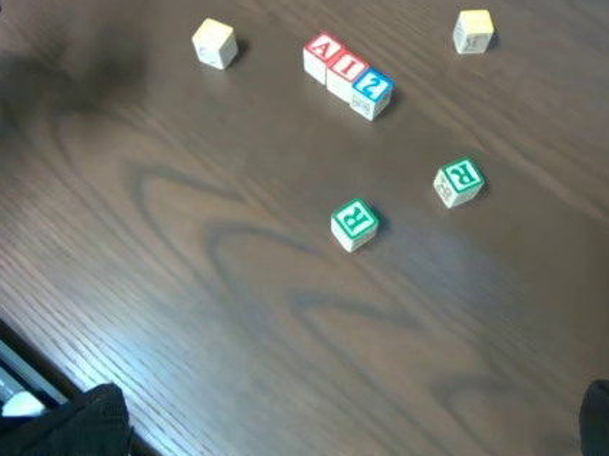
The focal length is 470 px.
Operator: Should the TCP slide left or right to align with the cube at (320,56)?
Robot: left
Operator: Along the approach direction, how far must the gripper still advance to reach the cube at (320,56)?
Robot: 40.8cm
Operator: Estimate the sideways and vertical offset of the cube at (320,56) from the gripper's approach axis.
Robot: left by 2.8cm, up by 5.3cm
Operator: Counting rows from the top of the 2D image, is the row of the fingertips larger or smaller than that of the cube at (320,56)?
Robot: larger
